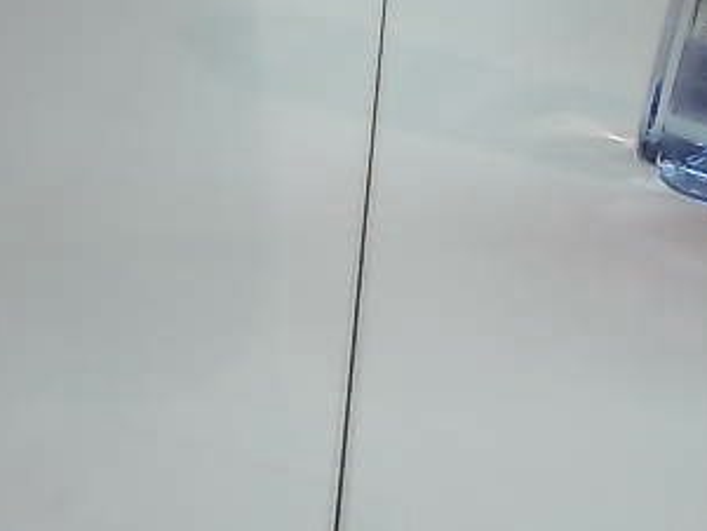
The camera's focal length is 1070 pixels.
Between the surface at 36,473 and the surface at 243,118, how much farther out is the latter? 13.2 cm.
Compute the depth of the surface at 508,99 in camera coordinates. Roughly 41.9 cm from the viewpoint.
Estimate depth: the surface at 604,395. About 29.2 cm from the camera.
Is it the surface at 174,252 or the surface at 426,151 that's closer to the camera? The surface at 174,252 is closer.
